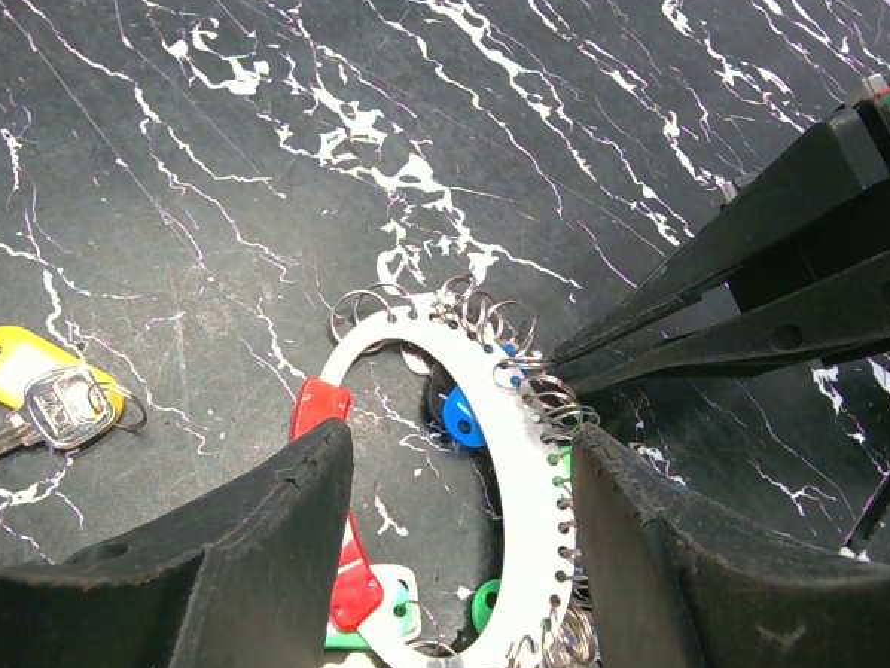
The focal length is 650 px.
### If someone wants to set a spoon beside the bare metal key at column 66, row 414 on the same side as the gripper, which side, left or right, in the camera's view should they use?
Right

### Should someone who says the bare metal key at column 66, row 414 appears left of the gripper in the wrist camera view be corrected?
No

